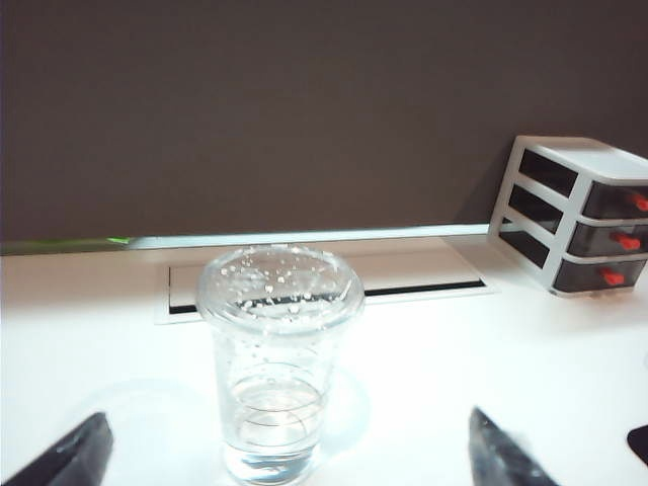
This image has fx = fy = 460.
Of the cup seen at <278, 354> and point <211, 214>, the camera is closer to the cup seen at <278, 354>.
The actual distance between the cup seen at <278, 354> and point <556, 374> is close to 0.331m.
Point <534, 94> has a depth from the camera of 0.589m.
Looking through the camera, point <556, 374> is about 0.450m away.
